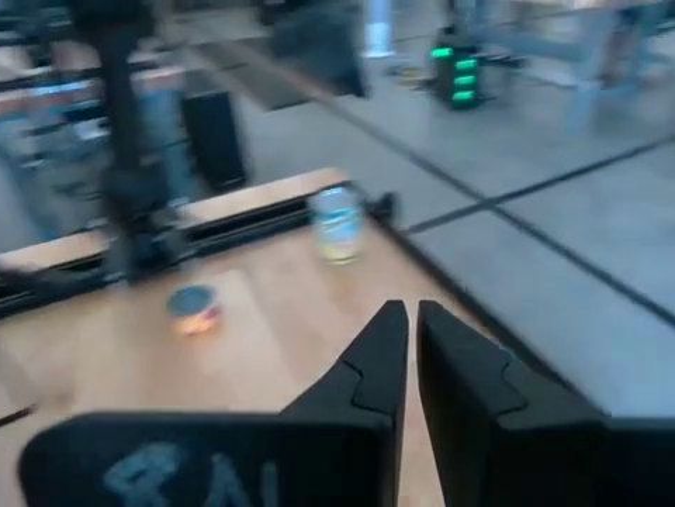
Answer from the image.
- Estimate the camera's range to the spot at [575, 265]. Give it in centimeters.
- 204.0 cm
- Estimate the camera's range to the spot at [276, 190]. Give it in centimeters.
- 92.6 cm
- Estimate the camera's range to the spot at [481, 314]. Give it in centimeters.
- 58.4 cm
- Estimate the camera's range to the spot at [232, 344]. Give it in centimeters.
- 59.7 cm
